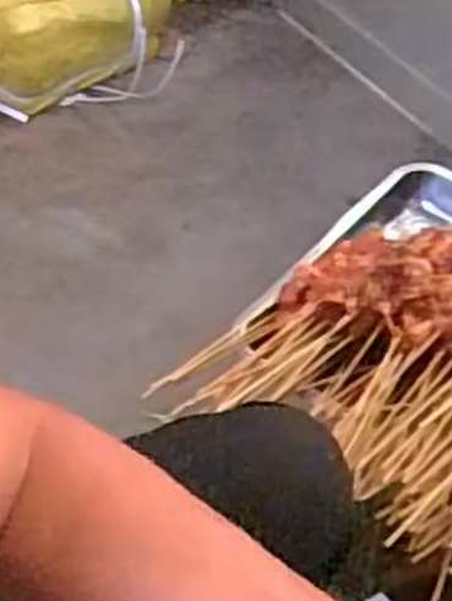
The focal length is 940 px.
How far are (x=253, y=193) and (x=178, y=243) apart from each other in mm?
168

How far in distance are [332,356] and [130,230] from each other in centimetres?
56.9

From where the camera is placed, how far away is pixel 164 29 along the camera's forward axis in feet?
4.97

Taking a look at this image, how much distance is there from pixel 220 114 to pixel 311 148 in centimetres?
15.2

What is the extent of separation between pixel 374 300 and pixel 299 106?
0.82 meters

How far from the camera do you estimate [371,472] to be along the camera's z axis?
0.65 meters

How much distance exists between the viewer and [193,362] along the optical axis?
0.74m

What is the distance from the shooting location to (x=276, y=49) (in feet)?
5.18

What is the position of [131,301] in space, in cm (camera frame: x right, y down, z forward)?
(-12.0, 0.1, 117.8)

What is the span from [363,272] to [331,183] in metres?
0.61

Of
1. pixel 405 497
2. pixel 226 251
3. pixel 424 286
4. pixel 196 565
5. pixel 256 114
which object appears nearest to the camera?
pixel 196 565

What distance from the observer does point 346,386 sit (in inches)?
28.16

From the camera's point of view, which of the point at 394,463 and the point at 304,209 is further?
the point at 304,209

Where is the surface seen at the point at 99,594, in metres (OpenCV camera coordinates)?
(-0.048, 0.111, 0.358)

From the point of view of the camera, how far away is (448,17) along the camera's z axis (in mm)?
1474

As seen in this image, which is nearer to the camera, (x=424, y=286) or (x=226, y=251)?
(x=424, y=286)

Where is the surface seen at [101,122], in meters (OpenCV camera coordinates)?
(-0.186, -0.266, 1.379)

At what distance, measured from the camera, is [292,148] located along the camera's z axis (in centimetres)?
142.7

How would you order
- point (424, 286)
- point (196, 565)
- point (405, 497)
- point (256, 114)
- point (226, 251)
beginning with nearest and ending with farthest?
point (196, 565) < point (405, 497) < point (424, 286) < point (226, 251) < point (256, 114)

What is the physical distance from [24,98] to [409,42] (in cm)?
63.2

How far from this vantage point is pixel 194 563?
14.09 inches

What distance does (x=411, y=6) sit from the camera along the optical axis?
1.52m

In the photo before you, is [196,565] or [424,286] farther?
[424,286]
